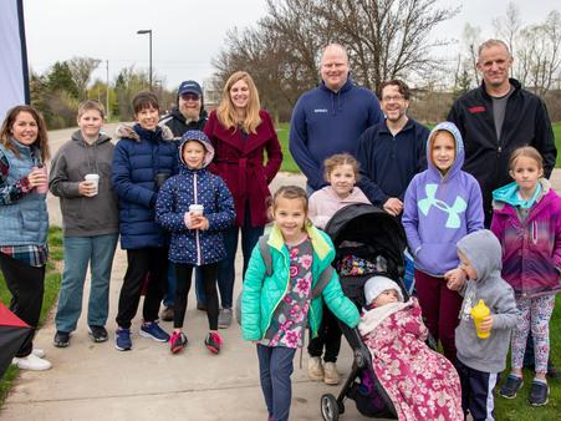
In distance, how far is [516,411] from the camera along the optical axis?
3667mm

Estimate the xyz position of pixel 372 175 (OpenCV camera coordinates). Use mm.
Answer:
(693, -267, 4467)

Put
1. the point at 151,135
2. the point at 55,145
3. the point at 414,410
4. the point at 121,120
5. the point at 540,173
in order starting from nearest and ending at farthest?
1. the point at 414,410
2. the point at 540,173
3. the point at 151,135
4. the point at 55,145
5. the point at 121,120

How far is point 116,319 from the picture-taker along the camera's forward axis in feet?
16.1

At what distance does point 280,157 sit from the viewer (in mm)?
5250

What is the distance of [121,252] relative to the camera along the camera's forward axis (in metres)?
8.21

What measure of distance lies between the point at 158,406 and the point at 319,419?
1.02m

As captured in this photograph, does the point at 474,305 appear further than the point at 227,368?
No

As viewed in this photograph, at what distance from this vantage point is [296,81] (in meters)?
34.6

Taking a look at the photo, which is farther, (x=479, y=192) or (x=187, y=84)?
(x=187, y=84)

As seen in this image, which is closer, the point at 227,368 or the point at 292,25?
the point at 227,368

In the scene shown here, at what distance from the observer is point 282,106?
145 feet

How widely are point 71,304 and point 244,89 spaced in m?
2.25

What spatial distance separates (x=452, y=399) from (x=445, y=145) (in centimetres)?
153

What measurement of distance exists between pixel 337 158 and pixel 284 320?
121 cm

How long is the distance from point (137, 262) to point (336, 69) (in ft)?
7.24

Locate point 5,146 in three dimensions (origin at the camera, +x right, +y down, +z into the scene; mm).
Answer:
(-1964, -458, 4196)

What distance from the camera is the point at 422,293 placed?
3.84 m

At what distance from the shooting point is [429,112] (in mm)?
48579

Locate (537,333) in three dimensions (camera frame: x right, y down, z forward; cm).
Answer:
(169, 80, 389)

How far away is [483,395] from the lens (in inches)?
138

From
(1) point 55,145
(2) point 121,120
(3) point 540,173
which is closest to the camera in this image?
(3) point 540,173

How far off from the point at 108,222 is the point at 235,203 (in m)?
1.05
